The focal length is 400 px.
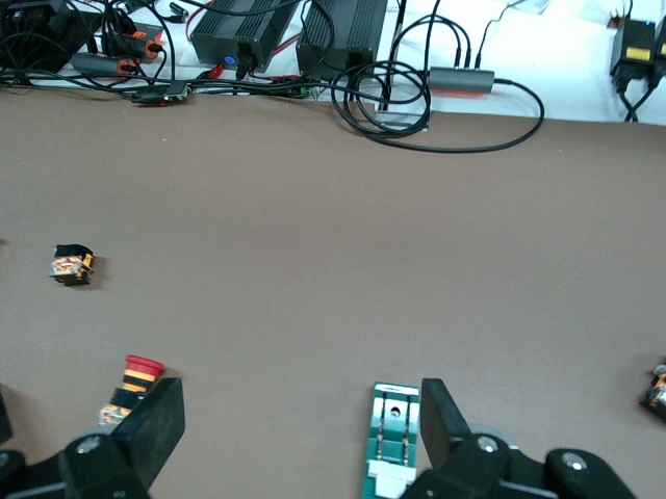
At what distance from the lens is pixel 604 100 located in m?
0.593

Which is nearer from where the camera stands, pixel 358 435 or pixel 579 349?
pixel 358 435

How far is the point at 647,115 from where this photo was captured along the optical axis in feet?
1.868

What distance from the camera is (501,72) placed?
64.0 cm

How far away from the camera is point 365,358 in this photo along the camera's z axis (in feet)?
1.384

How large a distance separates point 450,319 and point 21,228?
22.29 inches

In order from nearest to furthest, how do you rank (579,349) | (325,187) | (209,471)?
(209,471) → (579,349) → (325,187)

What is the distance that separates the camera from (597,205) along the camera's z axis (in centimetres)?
49.4

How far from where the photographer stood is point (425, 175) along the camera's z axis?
21.08 inches

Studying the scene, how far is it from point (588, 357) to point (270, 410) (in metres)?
0.327

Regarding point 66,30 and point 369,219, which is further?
point 66,30

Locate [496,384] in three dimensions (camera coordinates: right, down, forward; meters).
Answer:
(0.160, 0.129, 0.399)

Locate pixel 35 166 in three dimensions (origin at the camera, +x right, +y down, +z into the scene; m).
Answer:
(-0.446, -0.130, 0.594)

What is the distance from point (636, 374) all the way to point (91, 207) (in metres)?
0.676

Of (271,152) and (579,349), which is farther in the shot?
(271,152)

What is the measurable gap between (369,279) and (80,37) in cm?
73.6

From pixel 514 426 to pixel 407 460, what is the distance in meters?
0.117

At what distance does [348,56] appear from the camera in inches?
23.90

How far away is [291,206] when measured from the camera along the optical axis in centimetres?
52.5

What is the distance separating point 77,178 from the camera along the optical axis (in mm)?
576

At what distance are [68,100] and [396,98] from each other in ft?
1.770

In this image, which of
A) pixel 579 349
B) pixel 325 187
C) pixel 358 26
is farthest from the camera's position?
pixel 358 26

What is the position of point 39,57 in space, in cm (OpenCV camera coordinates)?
(-52.5, -34.8, 70.8)
